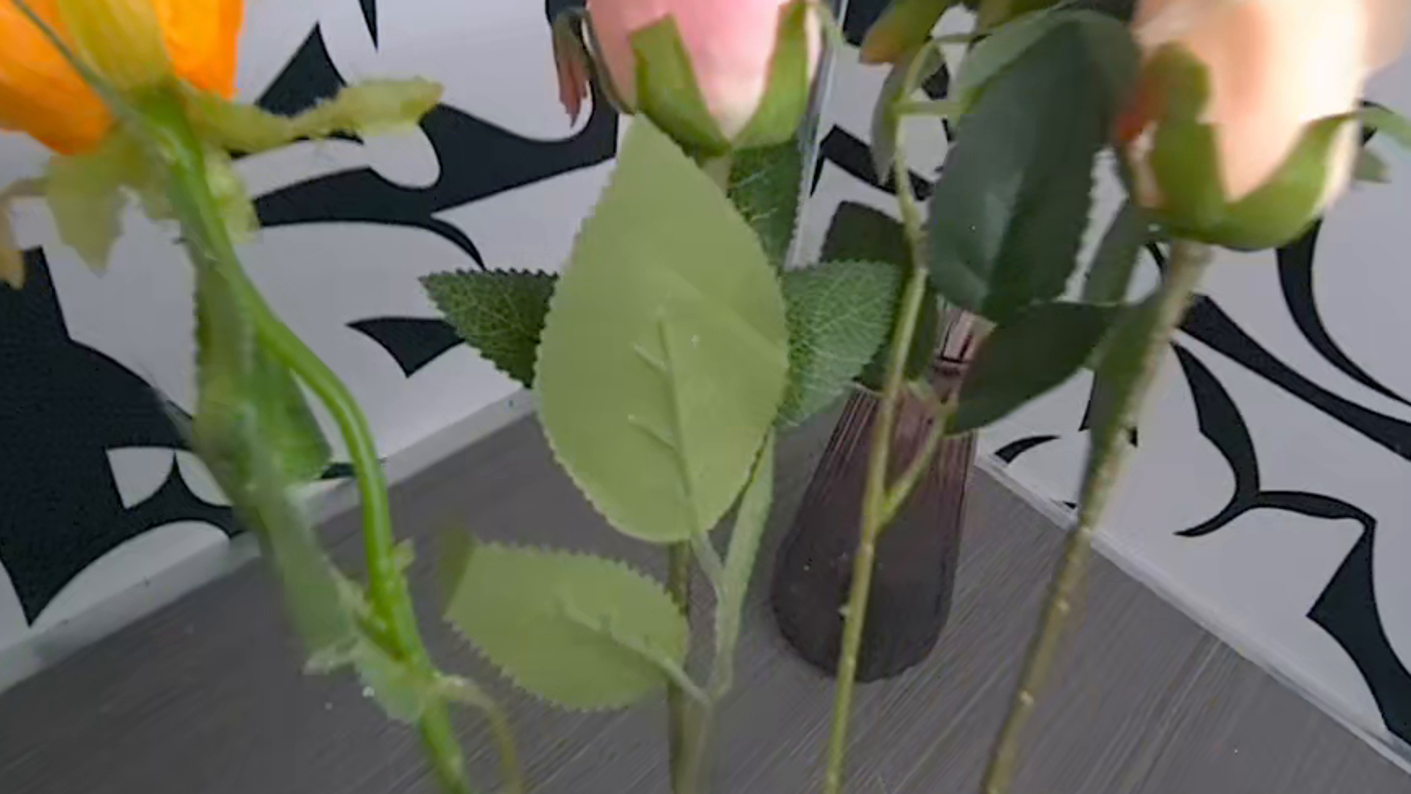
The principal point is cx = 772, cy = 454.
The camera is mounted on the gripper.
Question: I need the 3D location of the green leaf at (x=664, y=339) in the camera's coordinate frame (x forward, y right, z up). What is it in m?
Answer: (0.186, -0.026, 0.014)

